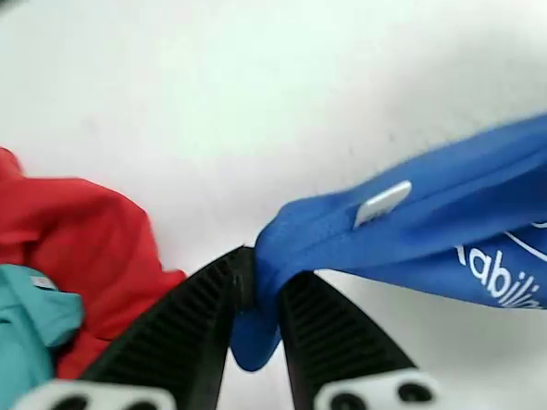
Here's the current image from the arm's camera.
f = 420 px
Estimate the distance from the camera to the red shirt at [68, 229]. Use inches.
14.7
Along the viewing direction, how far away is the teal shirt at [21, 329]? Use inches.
12.6
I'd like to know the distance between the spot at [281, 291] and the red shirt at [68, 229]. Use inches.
12.4
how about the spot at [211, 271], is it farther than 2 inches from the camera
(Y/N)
Y
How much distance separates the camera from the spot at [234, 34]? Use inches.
15.0
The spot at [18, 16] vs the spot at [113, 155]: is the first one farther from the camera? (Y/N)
Y
